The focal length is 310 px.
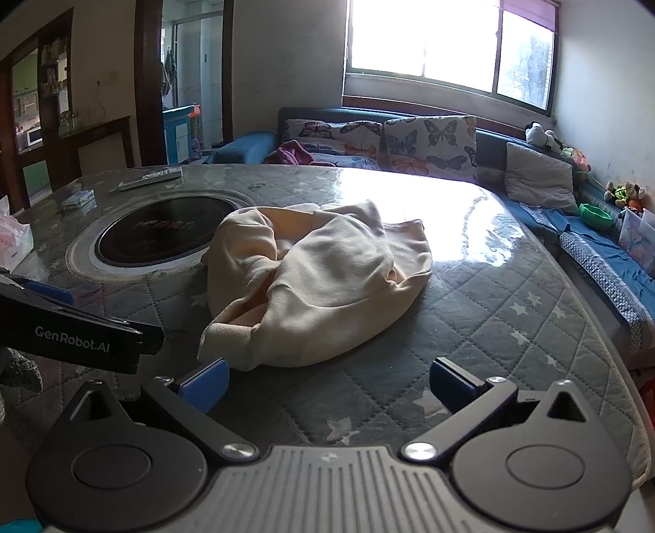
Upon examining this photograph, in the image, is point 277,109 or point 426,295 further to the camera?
point 277,109

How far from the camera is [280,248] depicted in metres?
0.325

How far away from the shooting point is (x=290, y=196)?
518 mm

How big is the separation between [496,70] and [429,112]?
106.1 centimetres

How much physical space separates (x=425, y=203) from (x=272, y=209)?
297 millimetres

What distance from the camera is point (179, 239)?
38.7cm

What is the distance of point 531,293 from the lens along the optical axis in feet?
1.018

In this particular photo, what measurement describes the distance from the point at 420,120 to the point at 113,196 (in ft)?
5.662

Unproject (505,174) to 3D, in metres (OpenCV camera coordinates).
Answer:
(1.199, -0.639, 1.791)

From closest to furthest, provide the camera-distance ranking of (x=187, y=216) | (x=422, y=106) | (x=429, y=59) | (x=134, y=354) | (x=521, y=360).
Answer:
(x=134, y=354) → (x=521, y=360) → (x=187, y=216) → (x=422, y=106) → (x=429, y=59)

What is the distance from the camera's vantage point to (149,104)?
200.3 centimetres

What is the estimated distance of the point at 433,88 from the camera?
2.195 meters

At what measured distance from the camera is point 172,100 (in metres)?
3.218

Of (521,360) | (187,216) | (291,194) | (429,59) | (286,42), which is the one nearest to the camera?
(521,360)

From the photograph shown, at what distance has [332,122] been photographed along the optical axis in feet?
6.001

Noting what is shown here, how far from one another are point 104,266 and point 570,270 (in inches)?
71.08

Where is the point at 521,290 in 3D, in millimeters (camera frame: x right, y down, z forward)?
(230, 26, 315)

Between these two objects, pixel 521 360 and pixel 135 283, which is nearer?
pixel 521 360

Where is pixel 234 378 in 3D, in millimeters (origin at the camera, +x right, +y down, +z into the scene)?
(-68, 80, 207)

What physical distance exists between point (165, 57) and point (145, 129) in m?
1.644

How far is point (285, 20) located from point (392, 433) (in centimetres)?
224.9

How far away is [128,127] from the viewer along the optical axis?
1.946 m

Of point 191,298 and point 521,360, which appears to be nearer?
point 521,360
